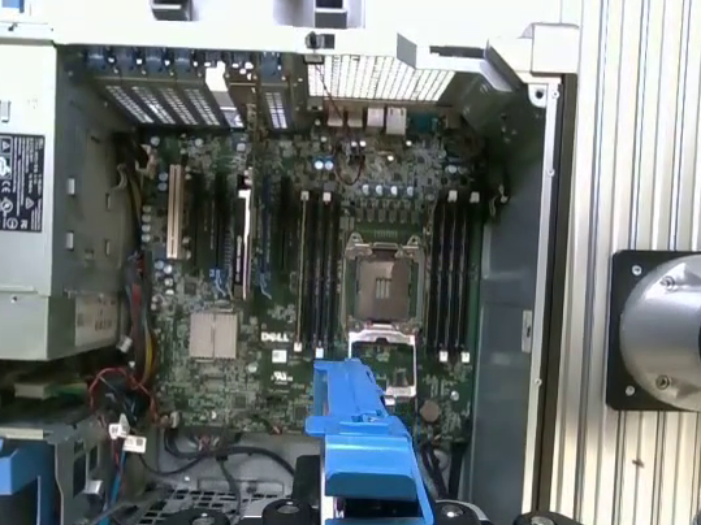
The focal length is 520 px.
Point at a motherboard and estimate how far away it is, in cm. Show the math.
Pixel: (327, 241)
Edge pixels: (154, 271), (477, 280)
Size in the image = √((477 − 154)² + (280 − 271)²) = 323 px
Physical size ≈ 30.8 cm
Depth = focal length × physical size / size in the image = 520 × 30.8 / 323 = 49.6 cm
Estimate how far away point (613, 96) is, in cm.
50.0
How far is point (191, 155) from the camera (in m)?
0.490
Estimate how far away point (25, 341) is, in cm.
35.0
